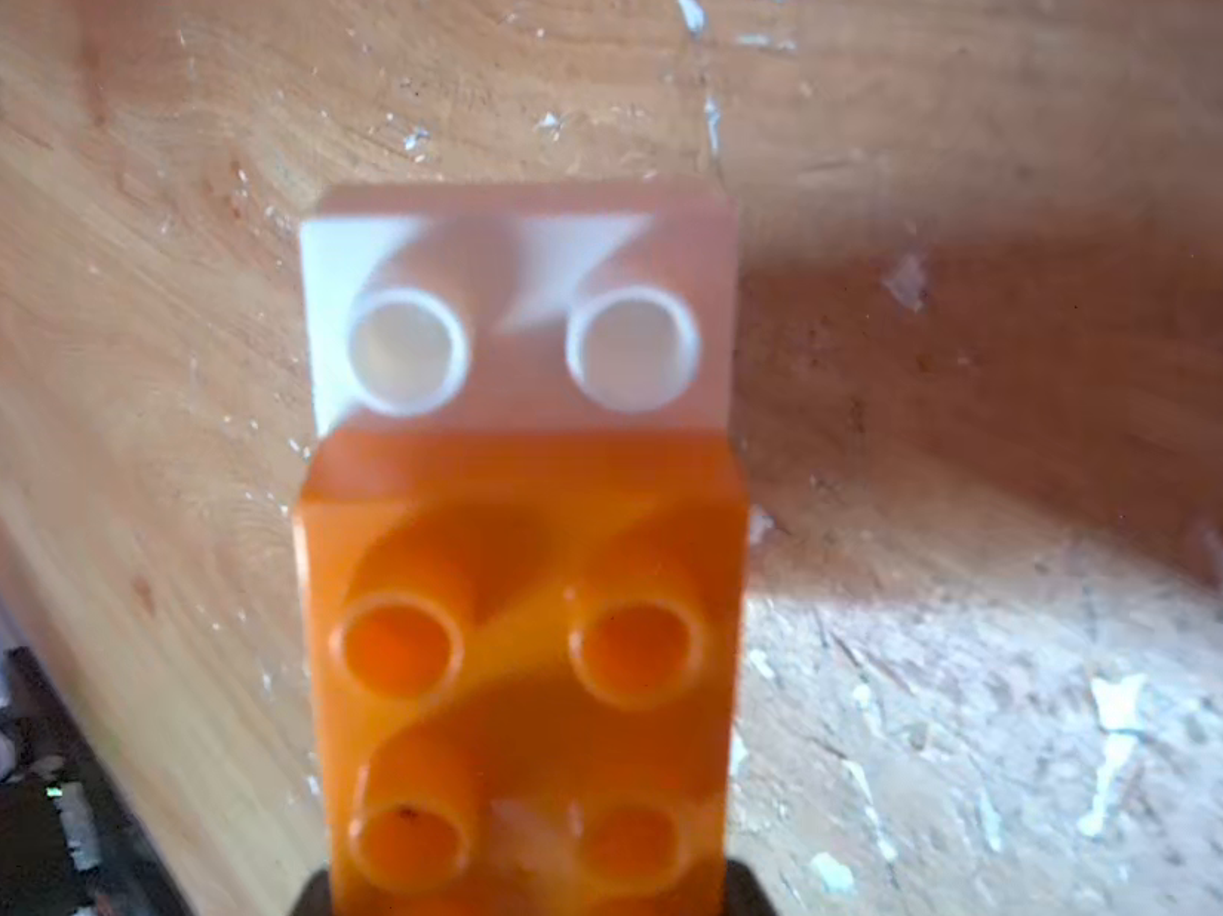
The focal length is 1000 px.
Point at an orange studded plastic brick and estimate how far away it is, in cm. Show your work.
Pixel: (525, 574)
Endpoints: (325, 807), (724, 809)
Apparent size = √((724 − 325)² + (809 − 807)²) = 399 px
True size ≈ 3.1 cm
Depth = focal length × true size ÷ apparent size = 1000 × 3.1 ÷ 399 = 7.8 cm
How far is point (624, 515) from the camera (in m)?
0.07
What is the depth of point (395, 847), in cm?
7.7
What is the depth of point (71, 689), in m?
0.47
